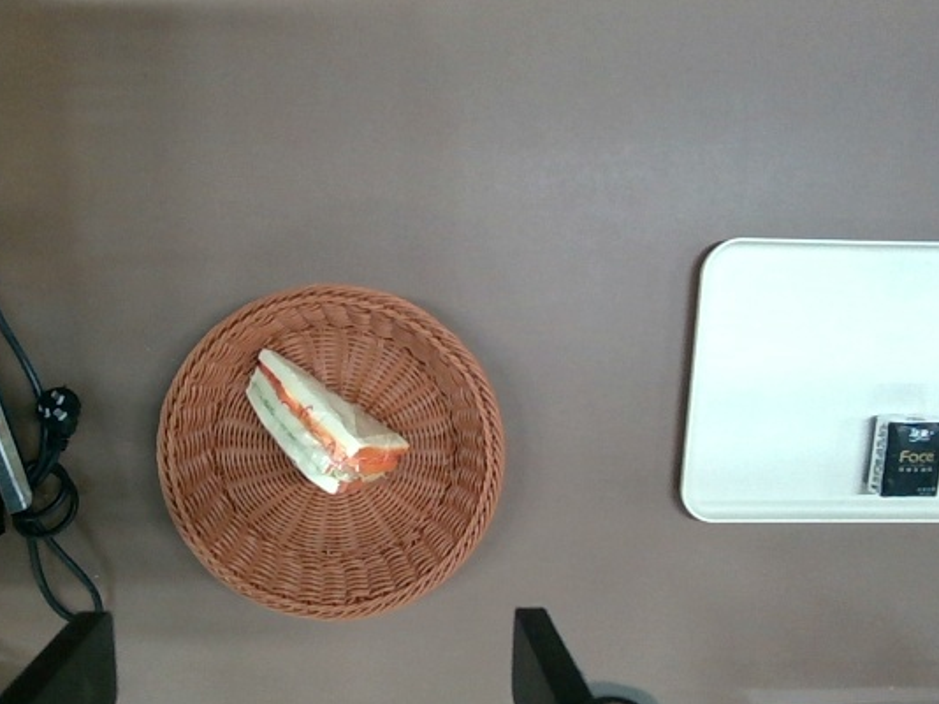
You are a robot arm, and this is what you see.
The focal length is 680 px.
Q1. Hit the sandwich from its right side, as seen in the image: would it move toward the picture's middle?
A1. no

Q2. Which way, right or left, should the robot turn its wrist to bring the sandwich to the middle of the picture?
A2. left

